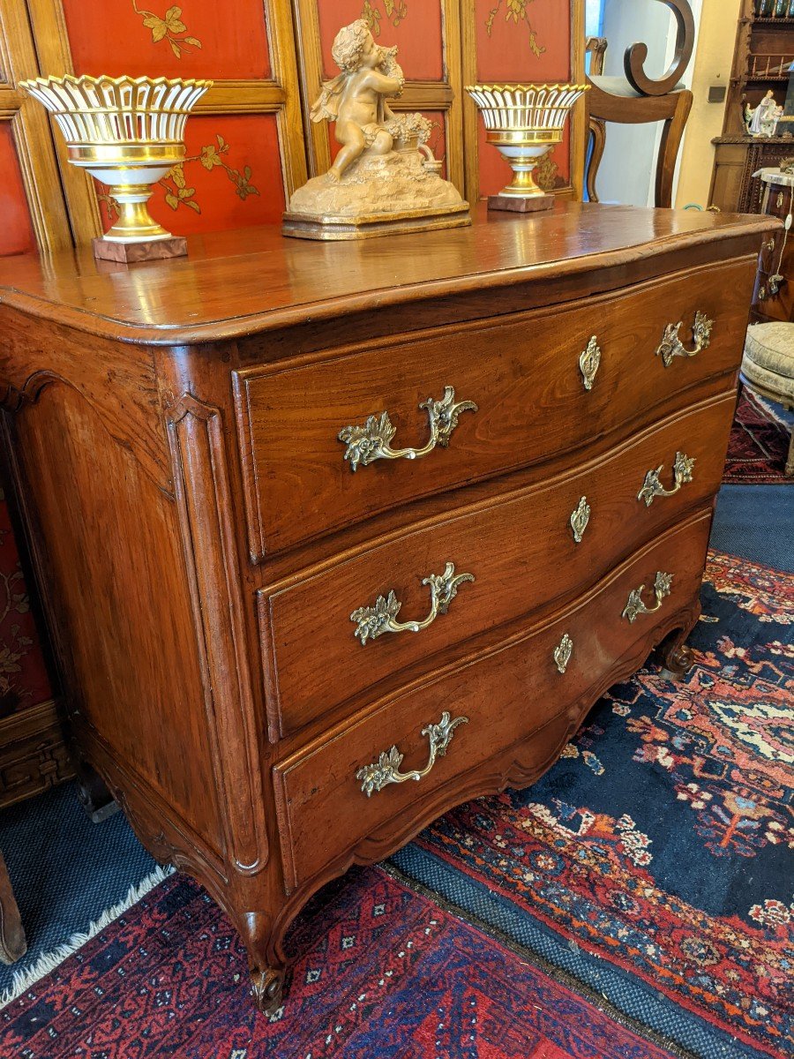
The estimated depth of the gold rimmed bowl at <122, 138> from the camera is 5.4 feet.
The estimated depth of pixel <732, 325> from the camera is 6.9 feet.
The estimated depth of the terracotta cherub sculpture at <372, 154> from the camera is 6.2 feet.
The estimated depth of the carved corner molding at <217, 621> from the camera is 4.6 feet.
